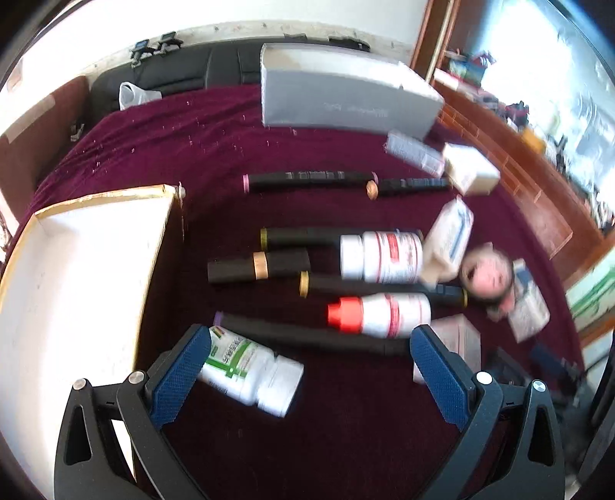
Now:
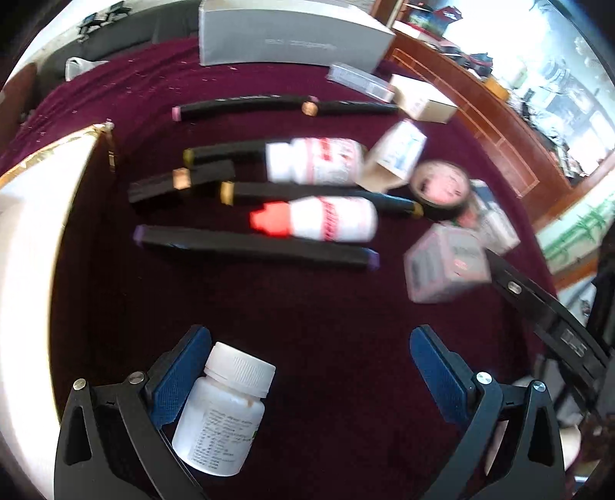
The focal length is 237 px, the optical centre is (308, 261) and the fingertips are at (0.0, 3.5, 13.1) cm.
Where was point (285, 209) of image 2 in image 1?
[357, 306]
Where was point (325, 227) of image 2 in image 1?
[391, 326]
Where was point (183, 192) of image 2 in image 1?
[260, 277]
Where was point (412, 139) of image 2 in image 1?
[462, 222]
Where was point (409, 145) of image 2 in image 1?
[460, 229]
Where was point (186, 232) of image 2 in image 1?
[265, 322]
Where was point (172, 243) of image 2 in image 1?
[252, 332]
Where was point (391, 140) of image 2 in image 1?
[445, 225]
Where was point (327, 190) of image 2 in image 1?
[392, 288]
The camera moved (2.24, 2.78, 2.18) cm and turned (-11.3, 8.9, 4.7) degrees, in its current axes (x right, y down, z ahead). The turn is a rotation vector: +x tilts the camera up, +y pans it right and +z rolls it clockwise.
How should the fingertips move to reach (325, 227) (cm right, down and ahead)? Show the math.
Match in image 1: (391, 326)
Lens distortion: too large to triangulate
Depth by eye ≈ 13.4 cm
Right of the camera = (x − centre x) × depth / focal length = (325 − 308) × 13.4 / 237 = 1.0 cm
Down from the camera = (y − centre y) × depth / focal length = (227 − 261) × 13.4 / 237 = -1.9 cm
From the fingertips = (right, down, depth) − fingertips = (1.0, -1.9, 13.4) − (0.0, 3.5, 13.1) = (1.0, -5.4, 0.3) cm
Between the fingers? no
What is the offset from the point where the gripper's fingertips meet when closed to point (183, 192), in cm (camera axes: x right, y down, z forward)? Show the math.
Match in image 1: (260, 277)
Lens distortion: too large to triangulate
Depth by eye ≈ 13.3 cm
Right of the camera ≈ -8.0 cm
Down from the camera ≈ -4.4 cm
From the fingertips = (right, down, depth) − fingertips = (-8.0, -4.4, 13.3) − (0.0, 3.5, 13.1) = (-8.0, -7.9, 0.2) cm
Between the fingers? no
